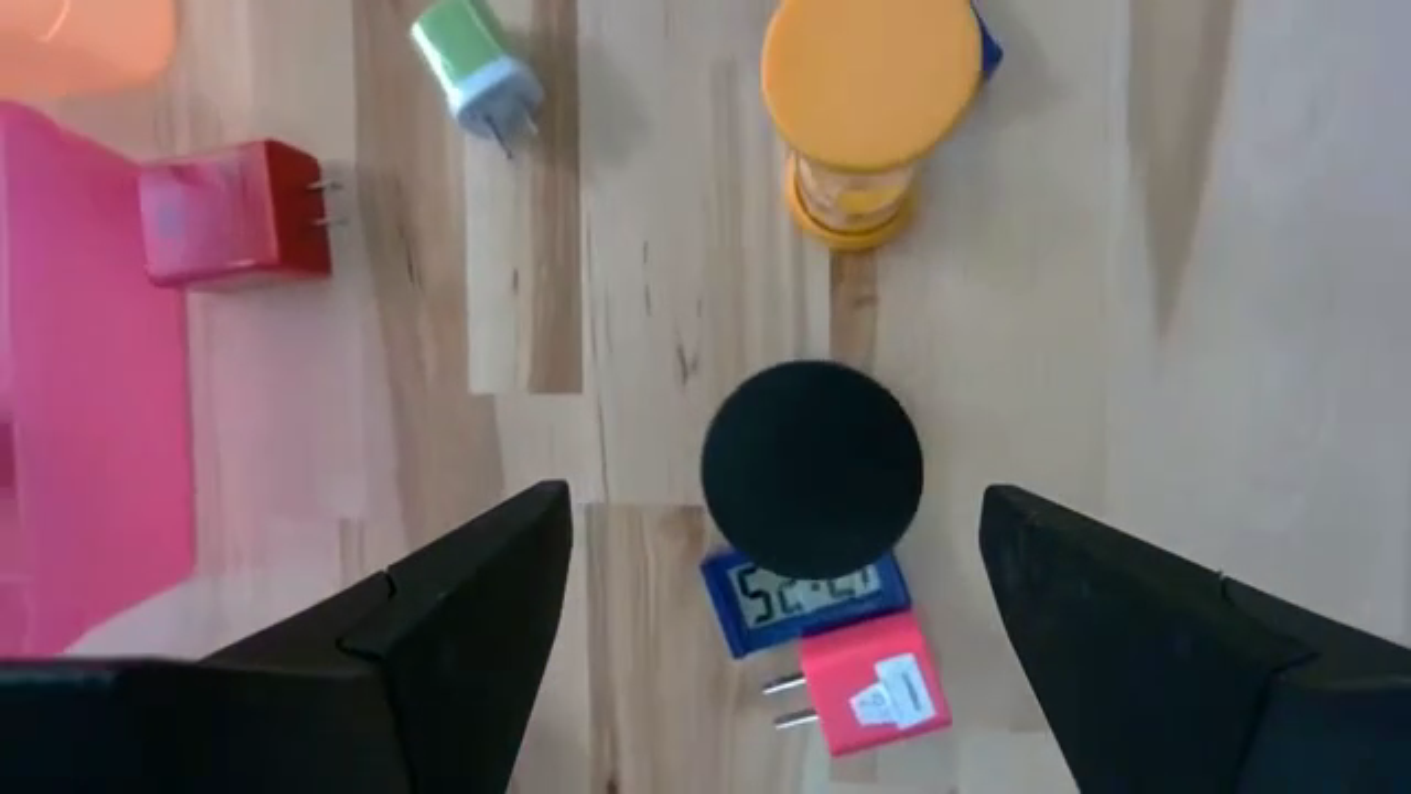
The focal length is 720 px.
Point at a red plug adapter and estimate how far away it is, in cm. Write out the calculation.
Pixel: (232, 199)
Edge pixels: (229, 148), (243, 285)
Size in pixels = √((243 − 229)² + (285 − 148)²) = 138 px
True size ≈ 4.8 cm
Distance = focal length × true size ÷ size in pixels = 720 × 4.8 ÷ 138 = 25.0 cm
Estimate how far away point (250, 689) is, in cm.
4.3
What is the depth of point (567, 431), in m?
0.260
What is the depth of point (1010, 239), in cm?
23.3
